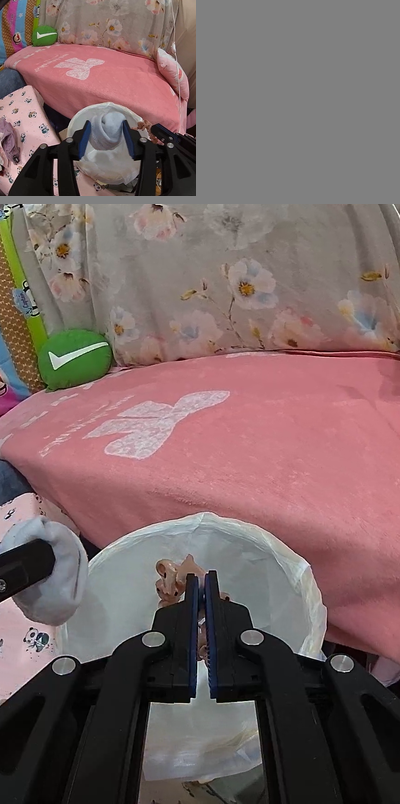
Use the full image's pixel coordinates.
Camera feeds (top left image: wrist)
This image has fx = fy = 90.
Question: Please report the distance between the lens and the pale blue rolled sock at (105, 132). Give it in m. Digits only.
Answer: 0.105

Question: Would the pink blanket at (105, 78) be more than 0.8 m from the camera in this shot? (Y/N)
Answer: N

Question: Straight-line distance, the pale blue rolled sock at (105, 132) to the pink blanket at (105, 78)? Give it in m. Digits only.
Answer: 0.327

Question: Quick check: how far is point (96, 75) from the white-lined bin at (109, 104)? Give it in m. Digits only.
Answer: 0.163

Question: From where this photo was taken, how far away is the white-lined bin at (109, 104)? Give it in m. Digits only.
Answer: 0.321

Question: Find the depth of point (96, 75). Give it in m. Digits only.
Answer: 0.413

Question: Can you tell how far point (101, 177) is from the camera? Give it in m. Digits only.
Answer: 0.149

